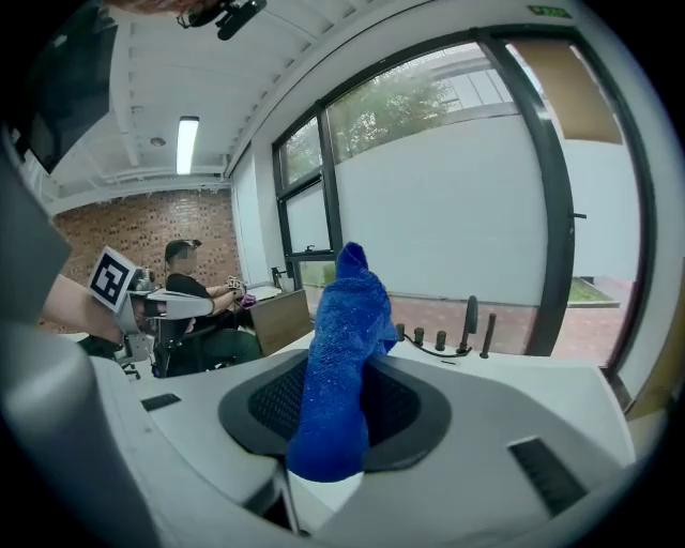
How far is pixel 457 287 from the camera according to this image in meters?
0.94

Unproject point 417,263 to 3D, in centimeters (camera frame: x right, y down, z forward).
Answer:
(54.8, -6.8, 108.9)

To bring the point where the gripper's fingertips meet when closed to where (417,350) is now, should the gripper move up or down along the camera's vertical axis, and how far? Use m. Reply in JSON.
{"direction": "down", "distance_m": 0.304}

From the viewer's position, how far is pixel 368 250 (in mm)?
1327

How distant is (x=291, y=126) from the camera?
146.0 cm

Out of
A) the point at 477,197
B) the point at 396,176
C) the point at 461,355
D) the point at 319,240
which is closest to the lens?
the point at 461,355

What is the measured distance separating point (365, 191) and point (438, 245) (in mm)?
702

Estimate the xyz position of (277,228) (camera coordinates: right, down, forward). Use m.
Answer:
(-0.790, -0.559, 1.898)

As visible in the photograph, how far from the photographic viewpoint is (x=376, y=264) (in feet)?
4.30

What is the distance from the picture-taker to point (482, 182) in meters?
0.71

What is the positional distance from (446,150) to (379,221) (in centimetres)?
68.8

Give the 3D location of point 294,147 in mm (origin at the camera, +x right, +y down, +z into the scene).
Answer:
(-539, -1470, 1563)

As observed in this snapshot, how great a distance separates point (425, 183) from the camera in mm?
925

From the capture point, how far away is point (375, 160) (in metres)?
1.09

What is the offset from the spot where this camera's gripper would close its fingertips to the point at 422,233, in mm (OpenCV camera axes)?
(562, -324, 917)

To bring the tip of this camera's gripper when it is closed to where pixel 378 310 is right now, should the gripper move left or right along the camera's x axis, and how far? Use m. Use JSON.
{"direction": "right", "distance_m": 0.031}

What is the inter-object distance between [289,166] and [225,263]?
1.90 m

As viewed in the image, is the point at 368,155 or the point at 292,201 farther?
the point at 292,201

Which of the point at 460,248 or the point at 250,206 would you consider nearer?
the point at 460,248

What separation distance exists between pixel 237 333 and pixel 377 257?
119.1cm

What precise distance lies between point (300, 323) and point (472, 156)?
1.66 meters

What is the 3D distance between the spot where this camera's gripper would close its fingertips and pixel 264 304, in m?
1.03

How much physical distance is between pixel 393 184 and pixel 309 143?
105.8 centimetres

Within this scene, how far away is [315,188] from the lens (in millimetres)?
1503

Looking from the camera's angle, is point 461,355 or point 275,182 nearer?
point 461,355

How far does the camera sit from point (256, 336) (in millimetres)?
984

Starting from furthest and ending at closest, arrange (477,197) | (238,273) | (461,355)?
(238,273)
(477,197)
(461,355)
